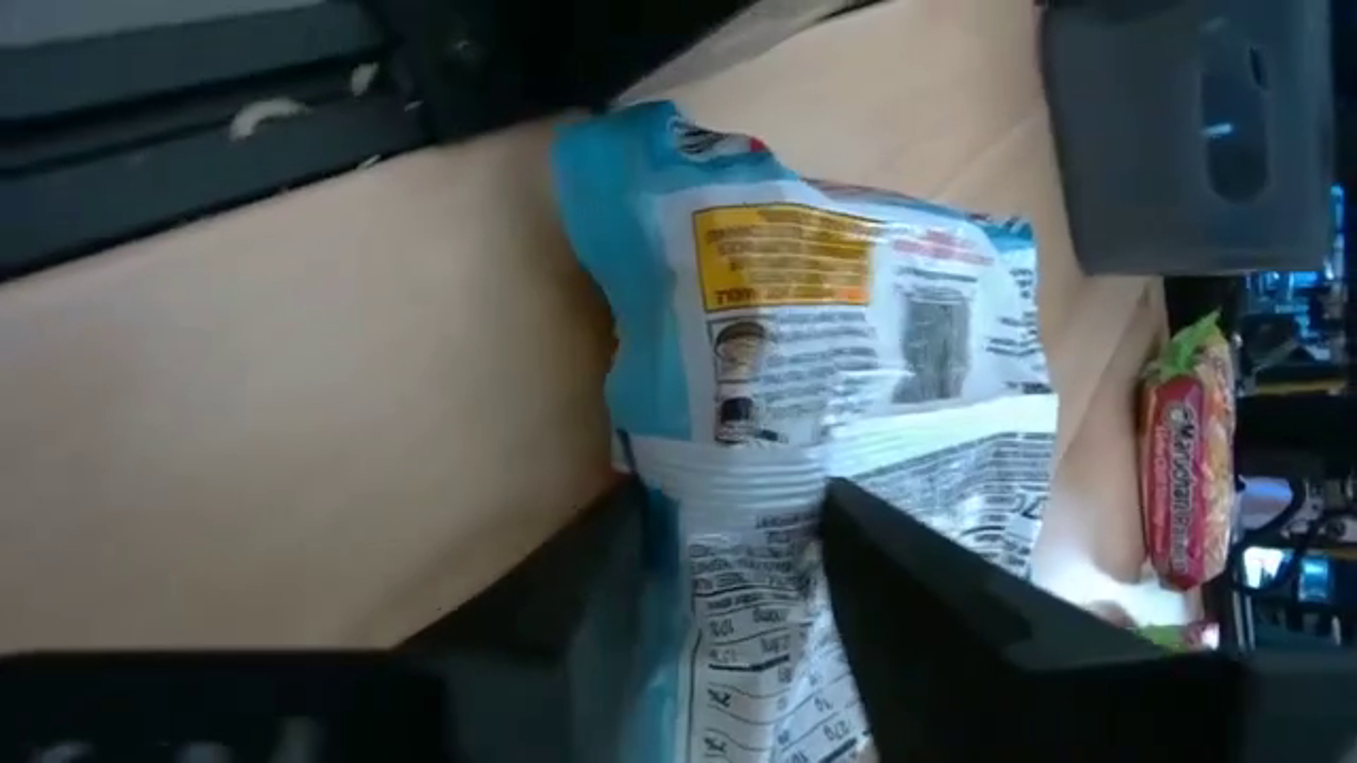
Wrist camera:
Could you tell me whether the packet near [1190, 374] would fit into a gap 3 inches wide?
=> yes
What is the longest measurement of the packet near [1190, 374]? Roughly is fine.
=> 6 inches
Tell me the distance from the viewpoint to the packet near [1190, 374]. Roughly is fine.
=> 14 inches
